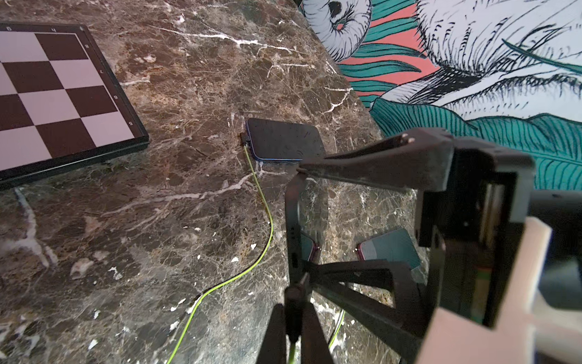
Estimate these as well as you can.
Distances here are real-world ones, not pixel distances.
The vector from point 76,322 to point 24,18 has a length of thirty-one centimetres.
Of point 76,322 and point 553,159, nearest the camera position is point 76,322.
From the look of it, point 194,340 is twenty-three centimetres from the camera.
